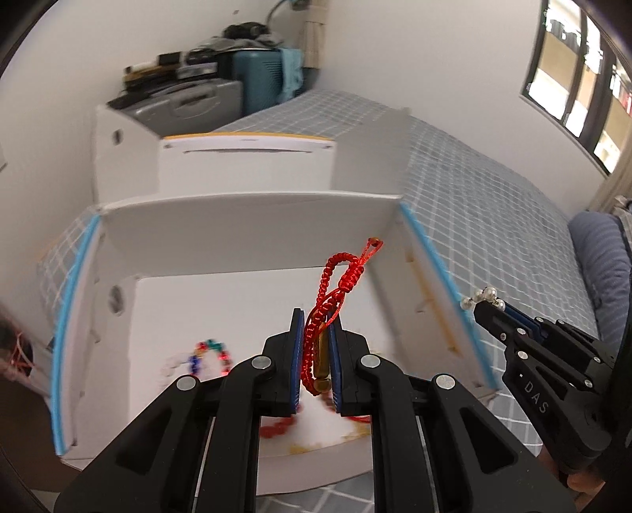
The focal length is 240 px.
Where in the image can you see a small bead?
[377,240]

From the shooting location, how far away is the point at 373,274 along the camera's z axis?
333 millimetres

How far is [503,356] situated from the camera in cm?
27.1

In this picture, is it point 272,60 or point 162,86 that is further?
point 272,60

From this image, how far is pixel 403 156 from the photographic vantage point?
253 mm

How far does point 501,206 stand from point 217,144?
87.8cm

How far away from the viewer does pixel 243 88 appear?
710 mm

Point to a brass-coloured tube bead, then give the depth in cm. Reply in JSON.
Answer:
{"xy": [321, 361], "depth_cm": 10.0}

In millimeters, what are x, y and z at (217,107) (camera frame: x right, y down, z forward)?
(-317, -501, 640)

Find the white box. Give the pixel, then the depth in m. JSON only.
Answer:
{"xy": [245, 225], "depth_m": 0.239}

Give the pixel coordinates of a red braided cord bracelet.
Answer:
(336, 292)

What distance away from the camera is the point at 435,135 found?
0.85m

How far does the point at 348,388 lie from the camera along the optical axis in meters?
0.07

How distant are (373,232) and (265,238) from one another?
131mm

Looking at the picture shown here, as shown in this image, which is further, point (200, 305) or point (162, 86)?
point (162, 86)

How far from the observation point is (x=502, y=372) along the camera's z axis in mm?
253

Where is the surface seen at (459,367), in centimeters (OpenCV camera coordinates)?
(13.3, 9.9, 17.6)

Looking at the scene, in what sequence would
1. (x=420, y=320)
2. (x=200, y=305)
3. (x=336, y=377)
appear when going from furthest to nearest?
(x=200, y=305) > (x=420, y=320) > (x=336, y=377)

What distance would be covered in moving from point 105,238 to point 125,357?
13.0 cm

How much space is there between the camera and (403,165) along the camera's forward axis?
0.834 feet

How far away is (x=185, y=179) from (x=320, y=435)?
1.434 ft
